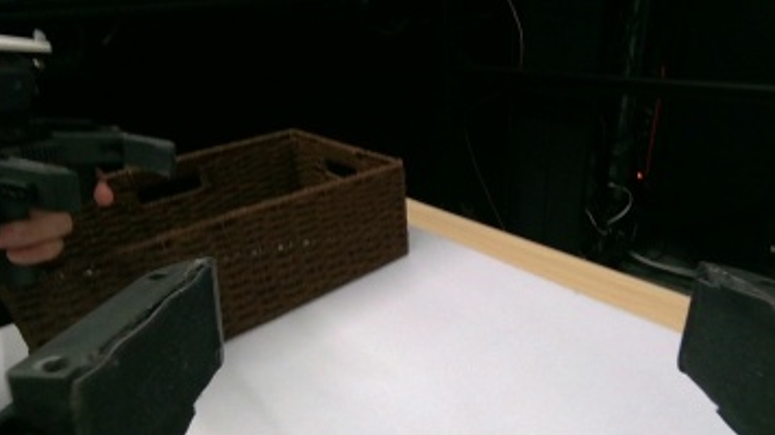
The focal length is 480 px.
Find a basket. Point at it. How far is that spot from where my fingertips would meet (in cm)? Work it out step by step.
Where the fingertips would meet: at (439, 264), depth: about 11.2 cm
Basket: at (255, 231), depth: about 44.6 cm
Ahead = object depth - fingertip depth = 44.6 - 11.2 = 33.4 cm
Right of the fingertips: about -14.7 cm
Down from the fingertips: about -1.1 cm
Distance = sqrt(ahead^2 + right^2 + down^2) = sqrt(33.4^2 + (-14.7)^2 + (-1.1)^2) = 36.5 cm
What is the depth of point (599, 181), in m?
1.691
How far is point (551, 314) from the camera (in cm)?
45.4
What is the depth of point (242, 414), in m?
0.379
